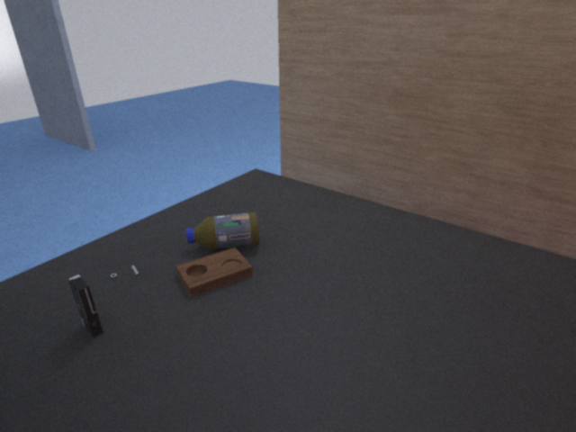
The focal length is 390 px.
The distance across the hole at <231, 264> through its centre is 4 centimetres.
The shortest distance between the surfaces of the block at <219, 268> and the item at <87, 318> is 14 centimetres.
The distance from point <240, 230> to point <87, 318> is 30 centimetres.
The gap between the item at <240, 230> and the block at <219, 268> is 1 centimetre.
